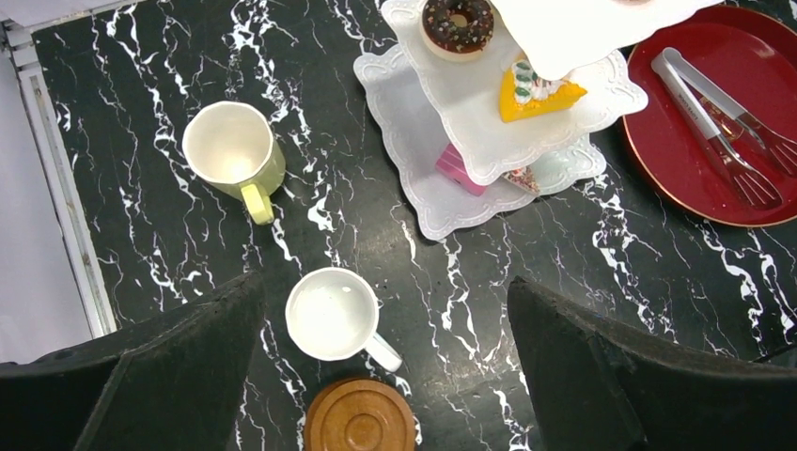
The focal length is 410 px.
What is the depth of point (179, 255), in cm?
47.1
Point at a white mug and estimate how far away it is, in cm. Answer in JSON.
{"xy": [331, 315], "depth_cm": 42.9}
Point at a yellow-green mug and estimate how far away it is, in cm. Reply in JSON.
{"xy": [230, 146], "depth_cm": 41.5}
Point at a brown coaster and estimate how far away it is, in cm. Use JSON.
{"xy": [360, 418], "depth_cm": 42.5}
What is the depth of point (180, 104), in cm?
50.0
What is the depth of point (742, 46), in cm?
55.6
